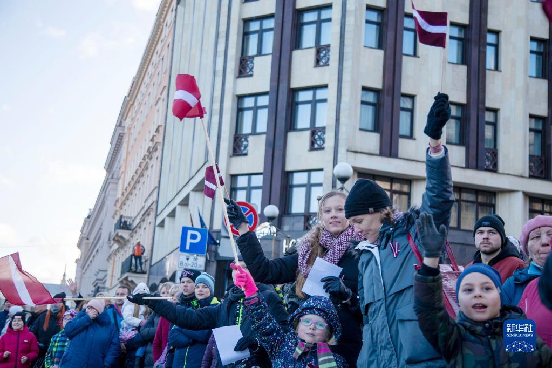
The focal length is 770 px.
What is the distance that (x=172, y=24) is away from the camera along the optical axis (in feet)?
153

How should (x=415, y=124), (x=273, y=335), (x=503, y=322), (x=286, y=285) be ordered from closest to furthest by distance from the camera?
(x=503, y=322)
(x=273, y=335)
(x=286, y=285)
(x=415, y=124)

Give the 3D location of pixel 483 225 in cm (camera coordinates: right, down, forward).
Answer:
(171, 35, 637)

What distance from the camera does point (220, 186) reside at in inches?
265

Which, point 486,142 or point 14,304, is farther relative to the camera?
point 486,142

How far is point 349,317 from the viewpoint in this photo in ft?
18.8

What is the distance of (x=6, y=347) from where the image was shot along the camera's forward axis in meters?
12.9

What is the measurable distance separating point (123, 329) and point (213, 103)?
19.1 metres

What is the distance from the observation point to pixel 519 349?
3.91m

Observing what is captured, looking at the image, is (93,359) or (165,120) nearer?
(93,359)

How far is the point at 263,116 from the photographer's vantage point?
1164 inches

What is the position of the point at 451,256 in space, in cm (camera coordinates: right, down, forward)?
(107, 44, 471)

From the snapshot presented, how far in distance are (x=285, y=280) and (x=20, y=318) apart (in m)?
8.30

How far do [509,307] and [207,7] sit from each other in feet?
106

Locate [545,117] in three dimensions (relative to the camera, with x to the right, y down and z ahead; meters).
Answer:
(10.53, -2.58, 30.02)

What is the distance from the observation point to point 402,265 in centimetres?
466

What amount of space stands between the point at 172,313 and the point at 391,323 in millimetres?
3150

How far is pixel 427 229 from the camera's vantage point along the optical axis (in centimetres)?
390

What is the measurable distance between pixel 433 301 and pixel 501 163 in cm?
2629

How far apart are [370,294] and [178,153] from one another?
3510cm

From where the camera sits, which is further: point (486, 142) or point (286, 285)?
point (486, 142)

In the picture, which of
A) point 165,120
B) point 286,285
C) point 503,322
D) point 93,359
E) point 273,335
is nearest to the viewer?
point 503,322

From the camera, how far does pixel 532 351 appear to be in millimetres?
3912
